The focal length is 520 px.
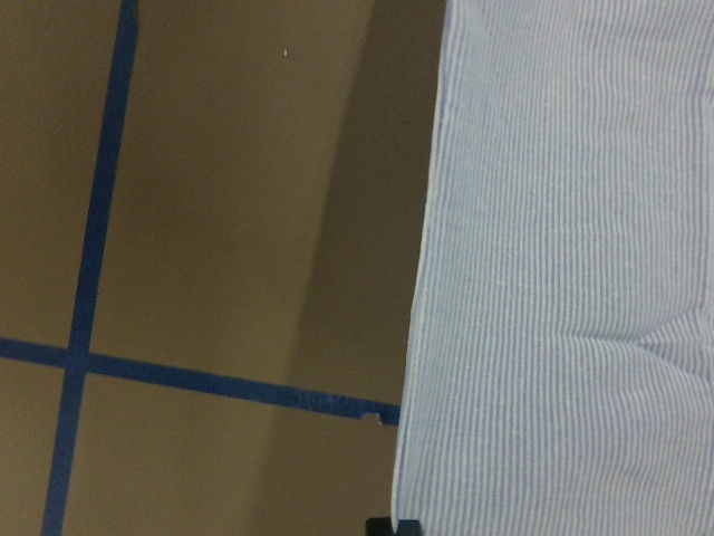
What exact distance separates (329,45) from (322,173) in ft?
0.19

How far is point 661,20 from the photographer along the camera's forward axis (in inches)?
9.03

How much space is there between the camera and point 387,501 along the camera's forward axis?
0.24m

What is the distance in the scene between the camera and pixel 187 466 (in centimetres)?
24.3

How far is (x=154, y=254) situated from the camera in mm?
241

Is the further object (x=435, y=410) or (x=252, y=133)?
(x=252, y=133)

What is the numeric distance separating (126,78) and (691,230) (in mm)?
264

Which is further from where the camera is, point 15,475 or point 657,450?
point 15,475

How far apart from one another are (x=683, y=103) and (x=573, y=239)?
80 mm

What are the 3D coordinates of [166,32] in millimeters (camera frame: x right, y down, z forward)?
(-87, -109, 237)

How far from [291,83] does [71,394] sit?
17.7 centimetres

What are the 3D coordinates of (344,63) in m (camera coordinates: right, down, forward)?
(-0.006, -0.095, 0.238)

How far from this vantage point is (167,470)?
243 mm

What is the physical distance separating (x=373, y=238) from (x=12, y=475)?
0.20 m

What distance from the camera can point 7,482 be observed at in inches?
9.55

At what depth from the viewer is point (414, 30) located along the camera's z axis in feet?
0.78

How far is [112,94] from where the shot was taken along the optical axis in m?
0.24

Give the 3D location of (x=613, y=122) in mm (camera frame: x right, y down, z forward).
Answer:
(114, -67, 232)

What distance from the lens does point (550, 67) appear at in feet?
0.76

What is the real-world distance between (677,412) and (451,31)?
194 mm
